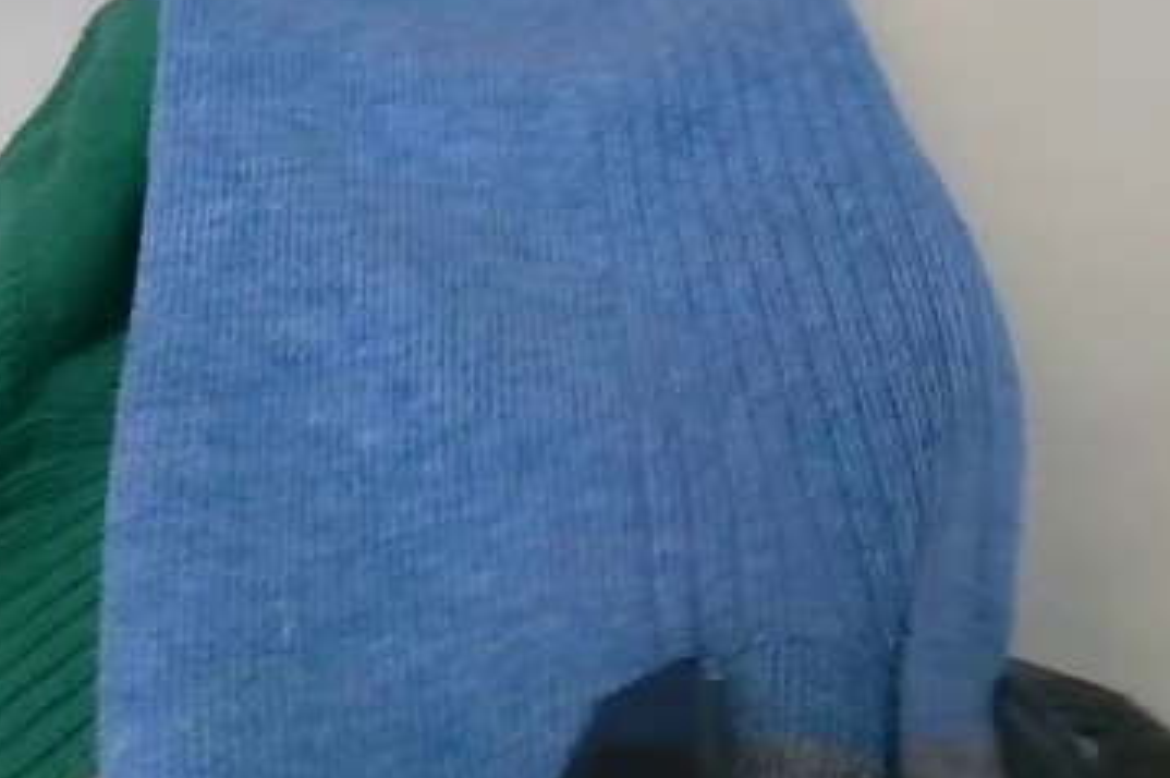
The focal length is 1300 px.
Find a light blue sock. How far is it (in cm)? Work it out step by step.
Pixel: (570, 344)
Opposite edges: (109, 539), (1014, 539)
Apparent span = 1014 - 109 = 905 px
Real span: about 7.5 cm
Distance from the camera = focal length * real span / apparent span = 1300 * 7.5 / 905 = 10.8 cm
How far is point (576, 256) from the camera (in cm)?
12.4
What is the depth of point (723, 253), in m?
0.121
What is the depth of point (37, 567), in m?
0.119
